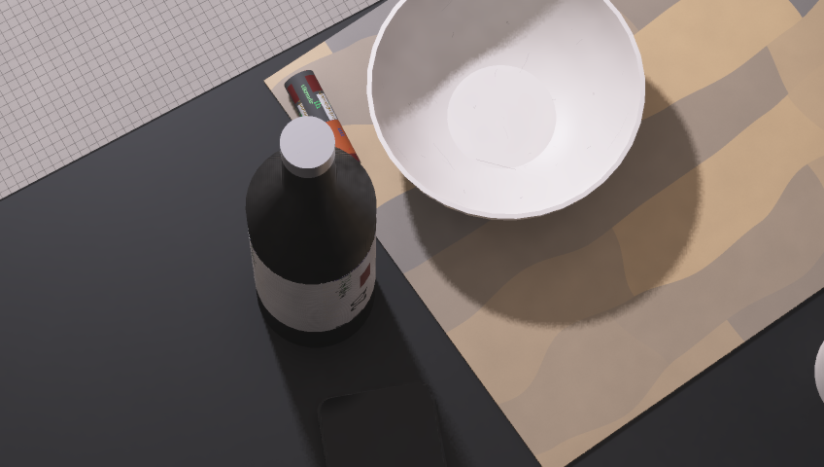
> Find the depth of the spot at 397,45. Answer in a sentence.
The depth of the spot at 397,45 is 1.88 m.
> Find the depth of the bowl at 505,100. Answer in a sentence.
The depth of the bowl at 505,100 is 1.90 m.
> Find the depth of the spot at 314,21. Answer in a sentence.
The depth of the spot at 314,21 is 2.57 m.
